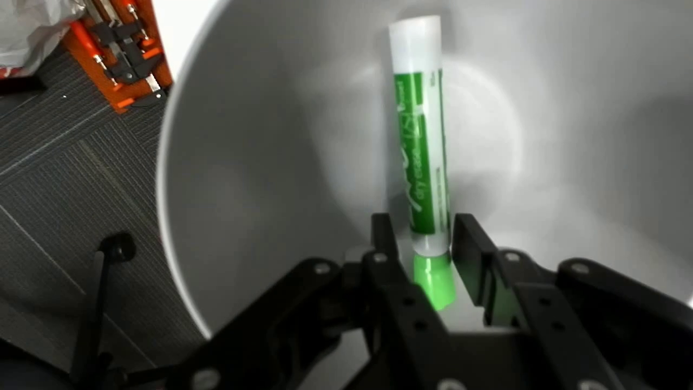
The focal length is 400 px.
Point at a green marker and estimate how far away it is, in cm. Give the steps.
Pixel: (423, 162)
Edges: (403, 164), (447, 162)
Apparent span = √((447 − 403)² + (164 − 162)²) = 44 px
True span ≈ 1.7 cm
Depth = focal length × true span / apparent span = 400 × 1.7 / 44 = 15.5 cm
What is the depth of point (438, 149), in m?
0.150
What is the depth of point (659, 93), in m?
0.129
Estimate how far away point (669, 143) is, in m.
0.133
